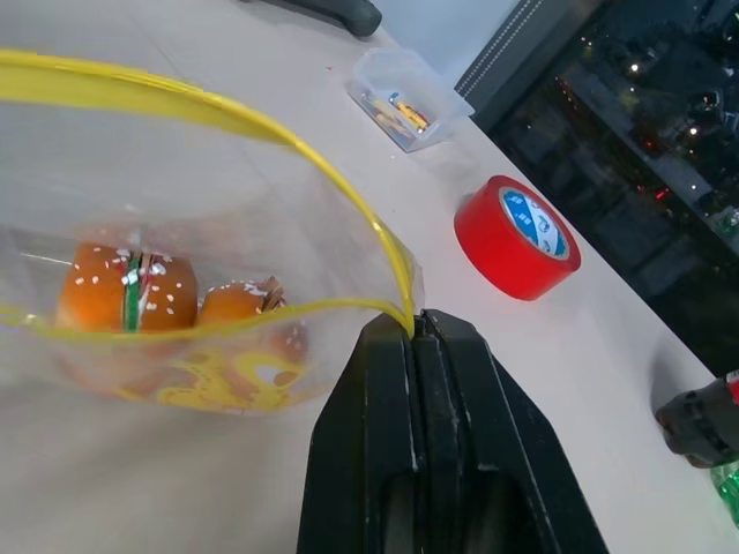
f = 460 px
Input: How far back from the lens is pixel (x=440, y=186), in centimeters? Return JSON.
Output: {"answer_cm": 43.9}
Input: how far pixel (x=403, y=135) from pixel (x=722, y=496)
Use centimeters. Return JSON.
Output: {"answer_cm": 41.2}
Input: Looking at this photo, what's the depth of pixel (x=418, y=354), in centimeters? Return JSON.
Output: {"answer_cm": 7.5}
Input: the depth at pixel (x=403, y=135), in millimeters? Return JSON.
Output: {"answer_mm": 441}
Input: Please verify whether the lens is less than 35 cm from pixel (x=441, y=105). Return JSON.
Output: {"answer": false}
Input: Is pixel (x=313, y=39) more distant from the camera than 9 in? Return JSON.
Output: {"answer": true}
